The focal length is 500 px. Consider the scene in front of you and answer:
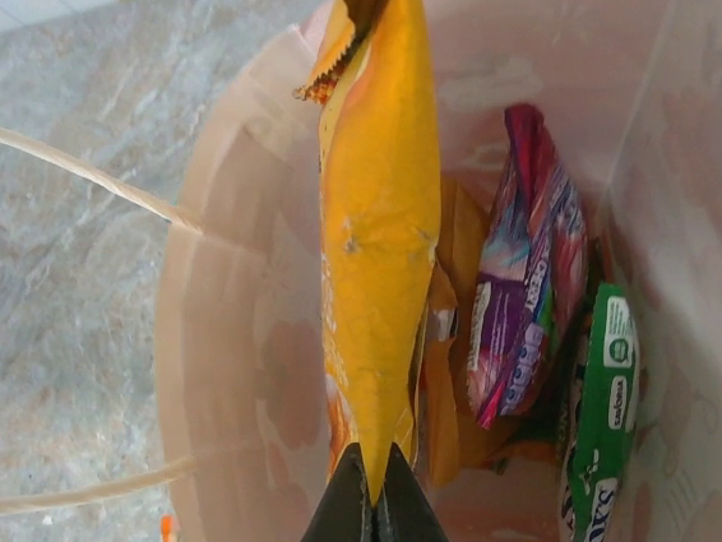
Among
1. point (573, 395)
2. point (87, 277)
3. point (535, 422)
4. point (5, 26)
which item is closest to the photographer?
point (573, 395)

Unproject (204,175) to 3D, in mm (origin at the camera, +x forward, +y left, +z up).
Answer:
(166, 52, 32)

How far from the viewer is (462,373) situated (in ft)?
0.815

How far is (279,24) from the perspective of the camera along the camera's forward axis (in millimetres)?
480

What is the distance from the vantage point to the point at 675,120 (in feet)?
0.563

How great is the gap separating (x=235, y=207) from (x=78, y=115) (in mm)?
473

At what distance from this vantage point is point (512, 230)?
7.97 inches

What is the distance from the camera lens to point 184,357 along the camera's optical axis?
15.8 cm

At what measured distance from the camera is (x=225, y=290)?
0.582 feet

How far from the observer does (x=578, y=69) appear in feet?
0.575

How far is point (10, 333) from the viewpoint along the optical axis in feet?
1.704

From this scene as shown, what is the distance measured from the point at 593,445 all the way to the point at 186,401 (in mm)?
162

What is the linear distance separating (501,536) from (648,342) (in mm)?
137

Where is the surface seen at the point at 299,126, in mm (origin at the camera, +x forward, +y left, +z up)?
(186, 23, 53)

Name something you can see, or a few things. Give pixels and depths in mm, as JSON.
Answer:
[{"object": "purple packet", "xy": [526, 296], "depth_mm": 194}, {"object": "green packet", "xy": [602, 425], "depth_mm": 205}, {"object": "bag wall", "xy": [236, 361], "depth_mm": 178}, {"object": "yellow-orange pouch", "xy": [383, 221], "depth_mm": 69}]

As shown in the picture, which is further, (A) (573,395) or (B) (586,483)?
(A) (573,395)

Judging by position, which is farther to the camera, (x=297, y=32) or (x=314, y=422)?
(x=314, y=422)

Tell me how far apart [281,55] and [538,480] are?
0.306 m
